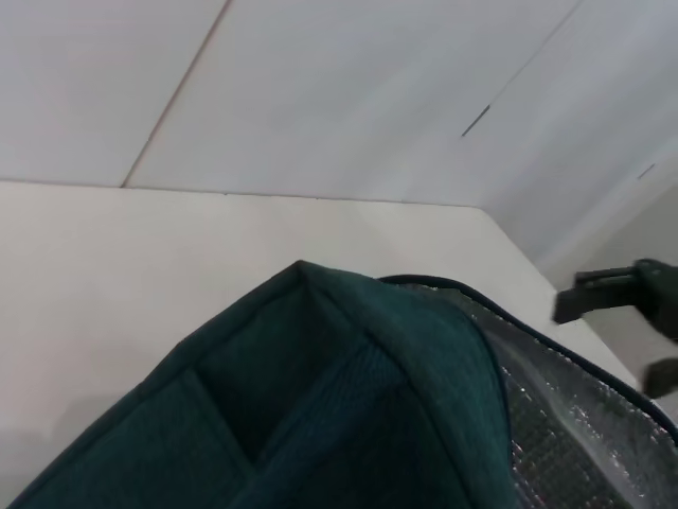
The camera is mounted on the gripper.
Operator: Tell me how far into the scene the pale wall at (318, 95) sits, measured from the camera.
[a] 0.288 m
[b] 0.519 m
Robot: b
Operator: From the camera, how far is the surface at (676, 148)?
[a] 1.288 m
[b] 0.321 m
[c] 0.643 m
[d] 0.160 m
Robot: a
Operator: how much deeper in the frame is the surface at (389, 232) than the surface at (203, 162)
[a] 0.298 m
[b] 0.202 m
Robot: b
Operator: Distance, the surface at (203, 162) to the pale wall at (318, 95)?
[a] 0.058 m
[b] 0.032 m
[c] 0.106 m
Robot: c
Operator: Determine whether the surface at (28, 33) is positioned farther from the camera than the surface at (648, 109).
[a] No
[b] Yes
Robot: a
Operator: Let me know the depth of the surface at (345, 132).
[a] 0.584 m
[b] 0.410 m
[c] 0.831 m
Robot: a
Operator: The surface at (167, 158) is how far from the camera?
[a] 0.481 m
[b] 0.924 m
Robot: a
